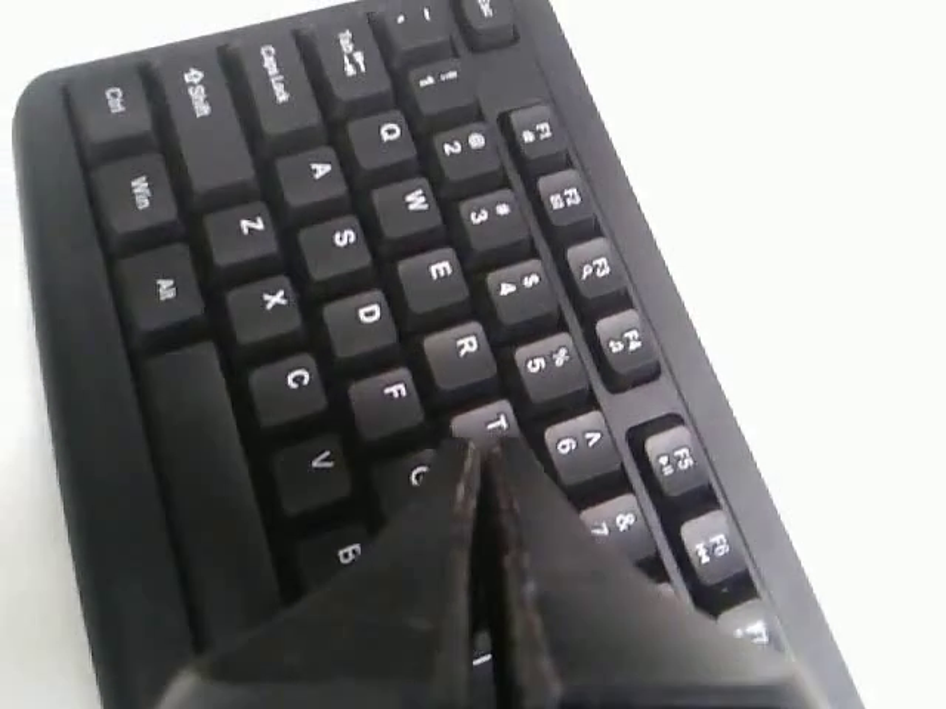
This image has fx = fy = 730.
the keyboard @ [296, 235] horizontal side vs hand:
left
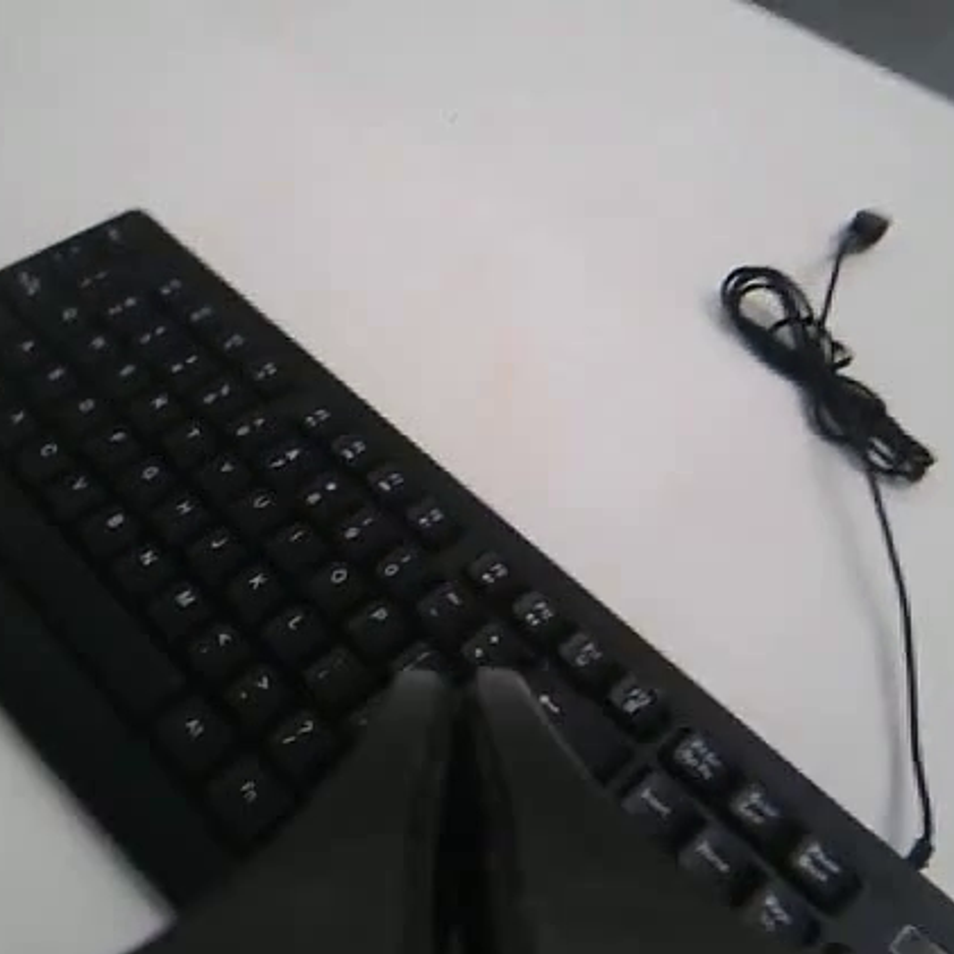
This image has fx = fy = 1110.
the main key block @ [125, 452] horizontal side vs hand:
left
